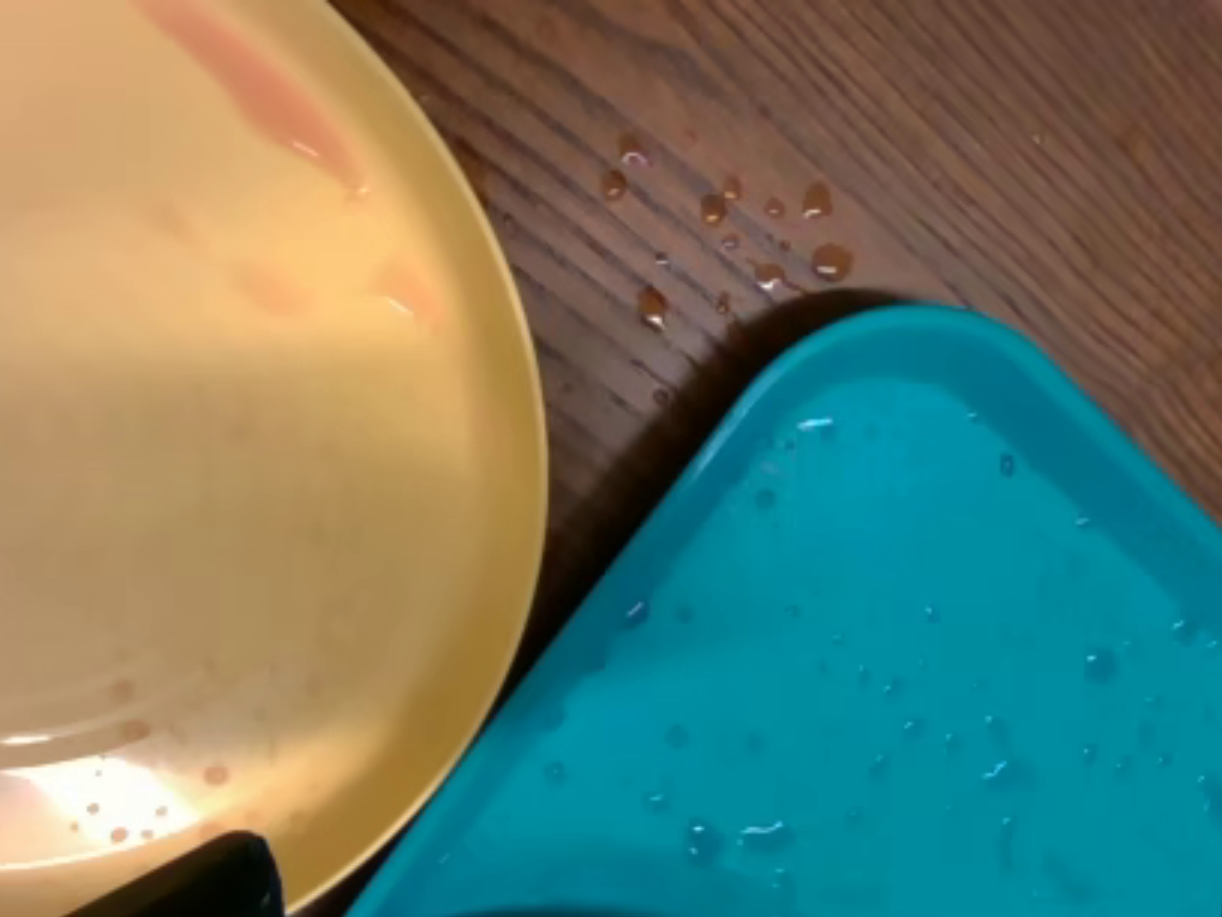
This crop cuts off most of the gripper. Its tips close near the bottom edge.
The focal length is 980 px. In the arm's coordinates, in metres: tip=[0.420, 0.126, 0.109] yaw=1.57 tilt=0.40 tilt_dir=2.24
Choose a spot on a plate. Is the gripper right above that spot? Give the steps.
Plate: pixel (166, 403)
Where the gripper would land: (580, 598)
Error right in the image ≈ -0.071 m
Error up in the image ≈ 0.039 m
Image right, in the arm's axes = (cos(yaw), sin(yaw)) = (cos(1.57), sin(1.57)) = (0.001, 1.000)
Image up, in the arm's axes = (-sin(yaw), cos(yaw)) = (-1.000, 0.001)
Move = error right * image right + error up * image up = -0.071 * (0.001, 1.000) + 0.039 * (-1.000, 0.001) = (-0.039, -0.071) m
New position = tip + move = (0.420, 0.126) + (-0.039, -0.071) = (0.381, 0.055) m
Distance to move = sqrt((-0.039)^2 + (-0.071)^2) = 0.081 m
Lined up (within 0.02 m)? 0.081 >= 0.02, so no
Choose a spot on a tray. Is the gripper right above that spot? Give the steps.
Tray: pixel (932, 705)
Where the gripper would land: (580, 598)
Error right in the image ≈ 0.084 m
Error up in the image ≈ -0.034 m
Image right, in the arm's axes = (cos(yaw), sin(yaw)) = (cos(1.57), sin(1.57)) = (0.001, 1.000)
Image up, in the arm's axes = (-sin(yaw), cos(yaw)) = (-1.000, 0.001)
Move = error right * image right + error up * image up = 0.084 * (0.001, 1.000) + (-0.034) * (-1.000, 0.001) = (0.034, 0.084) m
New position = tip + move = (0.420, 0.126) + (0.034, 0.084) = (0.454, 0.210) m
Distance to move = sqrt(0.034^2 + 0.084^2) = 0.091 m
Lined up (within 0.02 m)? 0.091 >= 0.02, so no
